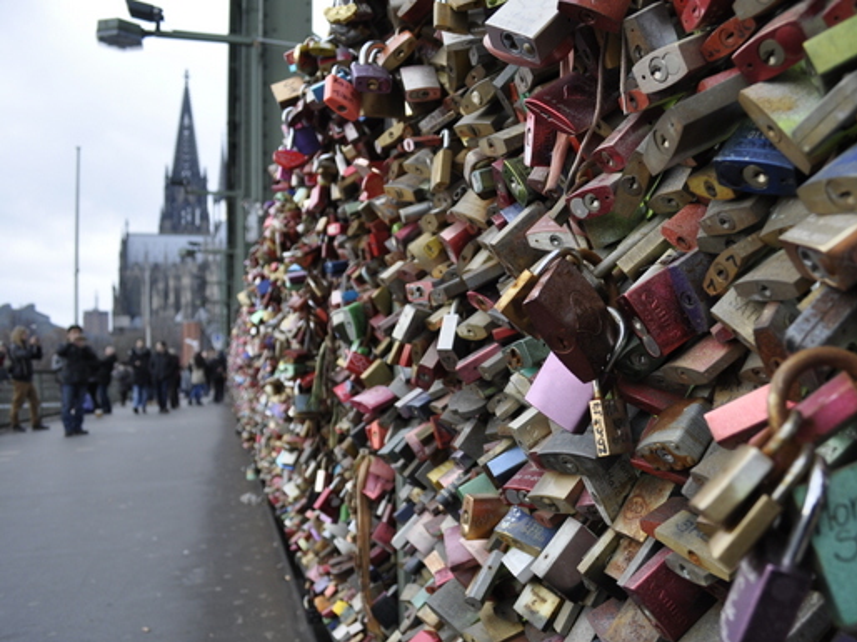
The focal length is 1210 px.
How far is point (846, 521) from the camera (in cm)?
47.9
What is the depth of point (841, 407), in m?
0.482
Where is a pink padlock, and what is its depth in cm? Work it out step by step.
Position in the image: (561, 396)
Opposite edges: (541, 366), (584, 429)
Apparent span = sqrt((584 - 541)^2 + (429 - 366)^2) = 76 px
Actual span ≈ 3.4 cm
Depth = focal length * actual span / apparent span = 1210 * 3.4 / 76 = 54.1 cm
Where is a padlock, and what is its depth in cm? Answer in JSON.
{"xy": [772, 594], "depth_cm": 47.6}
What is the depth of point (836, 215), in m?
0.486
